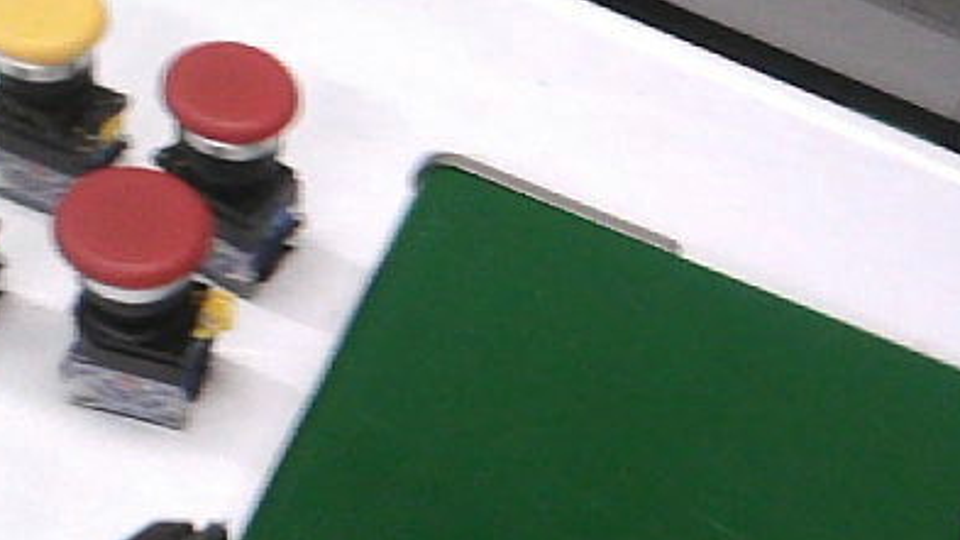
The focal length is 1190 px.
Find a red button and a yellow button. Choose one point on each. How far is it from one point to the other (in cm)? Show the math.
Red button: at (230, 94), depth ~ 33.7 cm
Yellow button: at (35, 13), depth ~ 33.4 cm
Offset in the image plane ~ 5.7 cm
Depth offset = 33.7 - 33.4 = 0.3 cm
Distance = sqrt(offset in the image plane**2 + depth offset**2) = sqrt(5.7**2 + 0.3**2) = 5.7 cm
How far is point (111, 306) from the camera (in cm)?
30.9
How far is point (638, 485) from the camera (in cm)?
30.5
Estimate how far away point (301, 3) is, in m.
0.47
